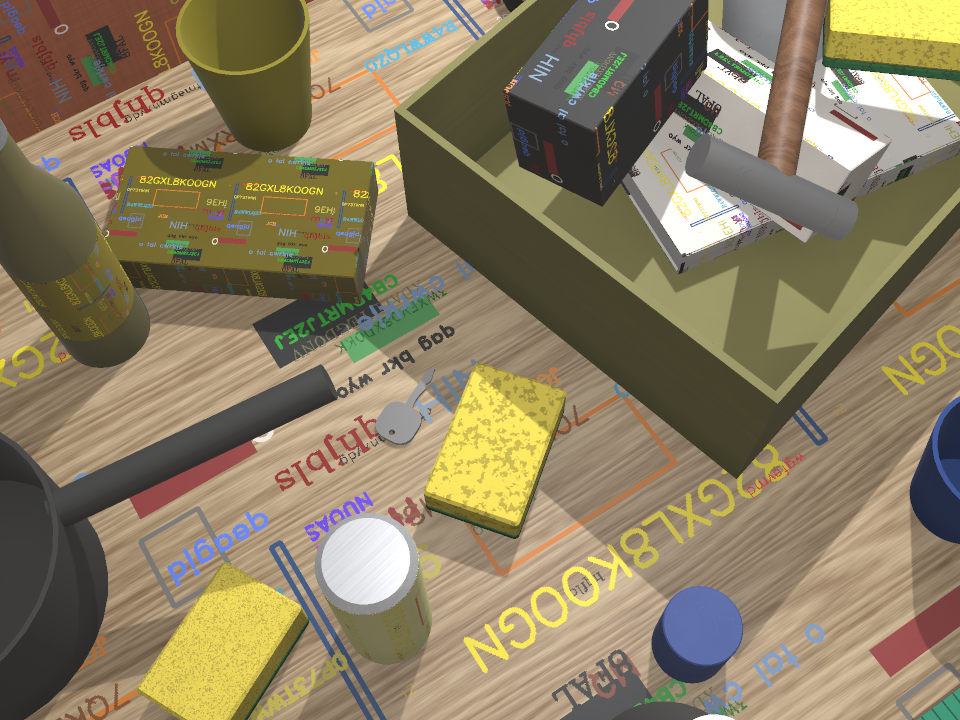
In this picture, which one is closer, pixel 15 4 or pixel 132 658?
pixel 132 658

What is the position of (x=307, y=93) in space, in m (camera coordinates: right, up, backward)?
(-0.126, 0.194, -0.817)

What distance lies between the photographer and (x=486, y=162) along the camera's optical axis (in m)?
0.834

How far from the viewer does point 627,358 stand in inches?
28.19

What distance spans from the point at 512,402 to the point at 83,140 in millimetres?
400

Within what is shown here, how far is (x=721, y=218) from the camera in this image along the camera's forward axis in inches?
30.74

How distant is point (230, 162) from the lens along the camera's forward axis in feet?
2.610

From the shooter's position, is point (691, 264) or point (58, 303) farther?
point (691, 264)

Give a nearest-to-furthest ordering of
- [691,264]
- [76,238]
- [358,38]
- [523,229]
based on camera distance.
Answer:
[76,238], [523,229], [691,264], [358,38]

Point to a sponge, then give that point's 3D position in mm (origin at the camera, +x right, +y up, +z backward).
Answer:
(225,649), at (-147, -167, -646)

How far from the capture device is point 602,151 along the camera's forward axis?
2.240 ft

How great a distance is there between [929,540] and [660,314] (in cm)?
23.5

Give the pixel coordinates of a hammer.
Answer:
[780, 139]

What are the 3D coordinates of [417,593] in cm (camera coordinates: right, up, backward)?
(-3.3, -12.2, -58.7)

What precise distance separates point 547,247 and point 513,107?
0.293 feet

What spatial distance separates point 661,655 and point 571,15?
1.294 feet

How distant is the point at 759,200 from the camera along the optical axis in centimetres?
68.1

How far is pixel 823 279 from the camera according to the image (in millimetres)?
785

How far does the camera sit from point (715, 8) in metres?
0.897
